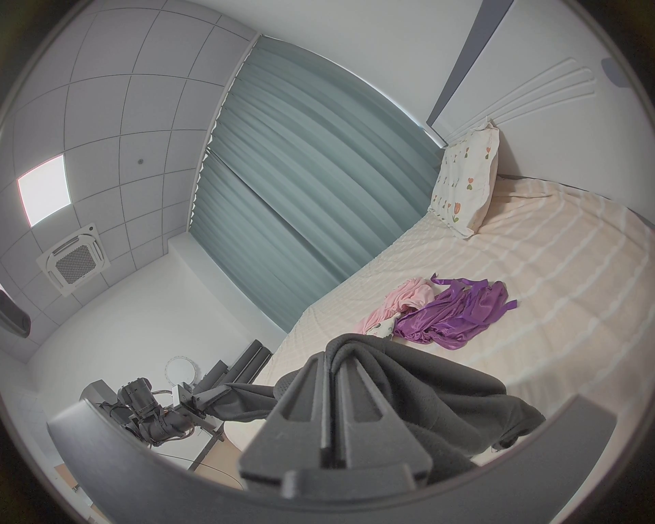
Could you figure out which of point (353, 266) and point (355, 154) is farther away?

point (353, 266)

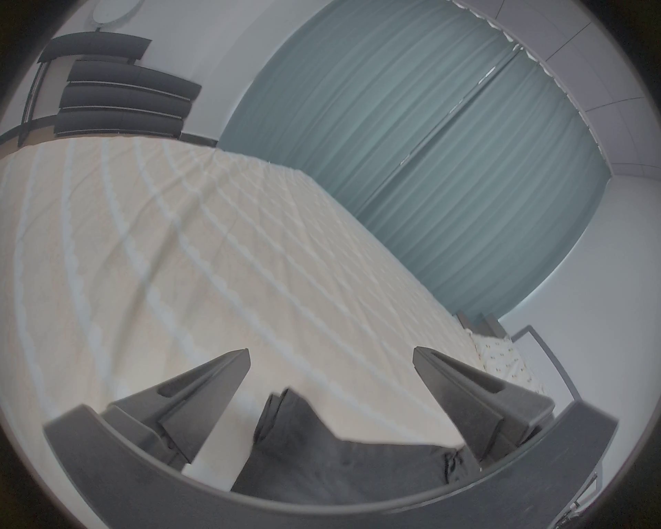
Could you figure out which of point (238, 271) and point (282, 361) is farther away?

point (238, 271)

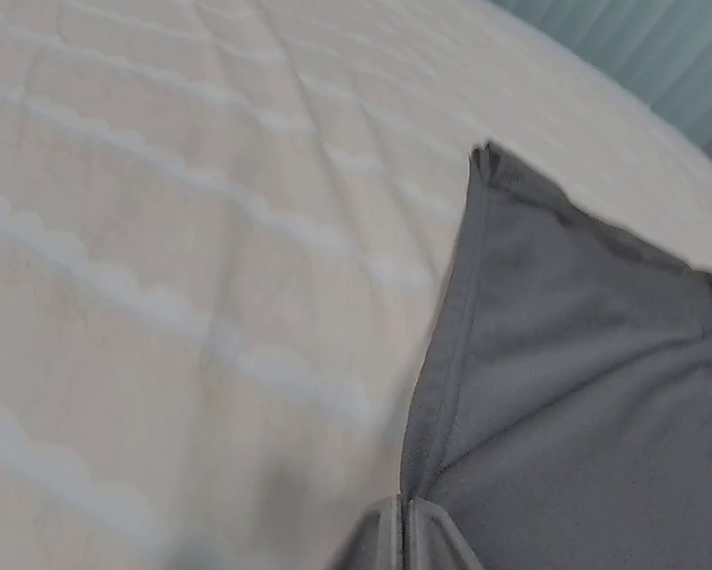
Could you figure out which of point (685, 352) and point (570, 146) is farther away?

point (570, 146)

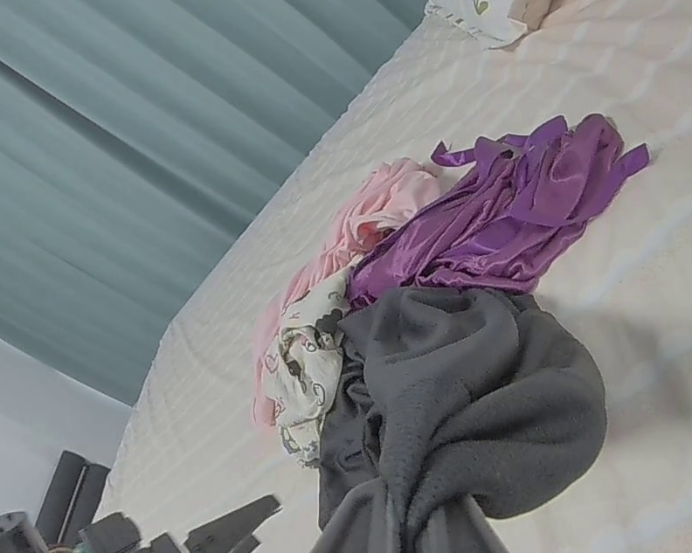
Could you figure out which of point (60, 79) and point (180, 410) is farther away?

point (60, 79)

